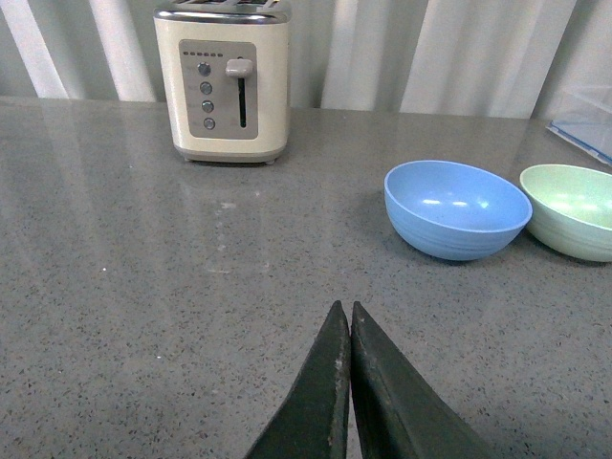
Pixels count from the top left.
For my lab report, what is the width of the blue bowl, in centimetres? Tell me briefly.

Around 11.8 cm, I'd say.

